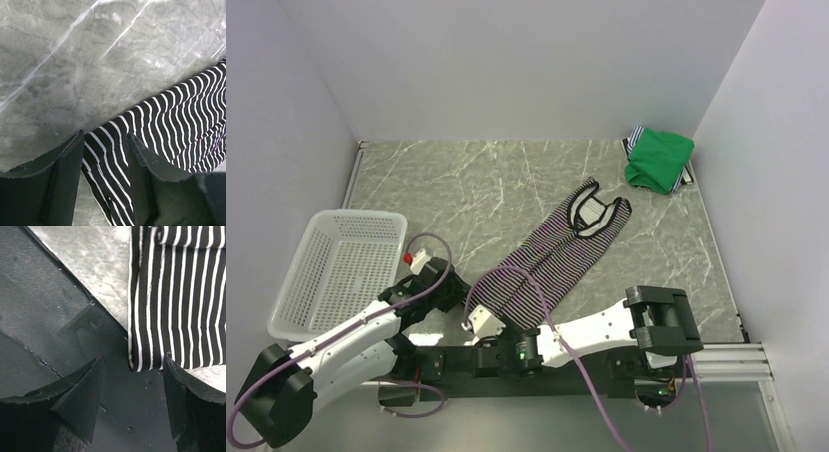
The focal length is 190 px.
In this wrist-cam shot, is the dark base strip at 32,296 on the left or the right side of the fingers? left
